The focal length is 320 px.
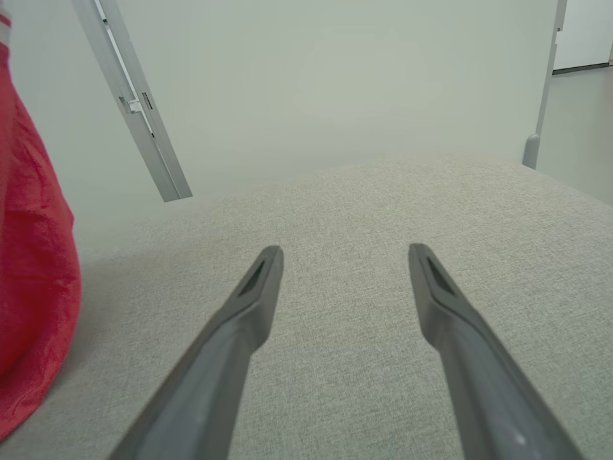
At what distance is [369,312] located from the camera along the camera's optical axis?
0.241m

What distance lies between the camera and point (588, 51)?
112.28 inches

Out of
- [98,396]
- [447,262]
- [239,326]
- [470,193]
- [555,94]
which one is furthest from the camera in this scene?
[555,94]

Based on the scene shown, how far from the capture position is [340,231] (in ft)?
1.100

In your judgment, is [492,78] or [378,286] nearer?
[378,286]

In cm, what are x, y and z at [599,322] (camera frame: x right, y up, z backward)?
(21.0, -6.7, -20.4)

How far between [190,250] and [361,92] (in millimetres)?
587

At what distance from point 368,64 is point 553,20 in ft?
1.601

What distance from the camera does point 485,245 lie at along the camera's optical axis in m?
0.282

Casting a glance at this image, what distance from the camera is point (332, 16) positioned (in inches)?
26.04

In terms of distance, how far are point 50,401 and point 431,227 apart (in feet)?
1.121

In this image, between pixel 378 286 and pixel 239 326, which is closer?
pixel 239 326

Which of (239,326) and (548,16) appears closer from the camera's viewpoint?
(239,326)

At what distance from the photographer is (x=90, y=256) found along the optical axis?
0.379 m

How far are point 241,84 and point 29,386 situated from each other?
65.6 centimetres

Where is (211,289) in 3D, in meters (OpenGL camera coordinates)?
(-0.085, -0.053, -0.289)

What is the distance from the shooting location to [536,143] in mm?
855

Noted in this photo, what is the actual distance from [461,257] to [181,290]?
10.07 inches

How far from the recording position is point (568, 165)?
157.2cm

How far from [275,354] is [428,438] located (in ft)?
0.359

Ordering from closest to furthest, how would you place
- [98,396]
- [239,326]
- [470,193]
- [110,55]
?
[239,326], [98,396], [470,193], [110,55]

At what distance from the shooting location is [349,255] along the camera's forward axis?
0.299m

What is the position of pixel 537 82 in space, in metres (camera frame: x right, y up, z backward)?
(0.620, 0.398, -0.780)
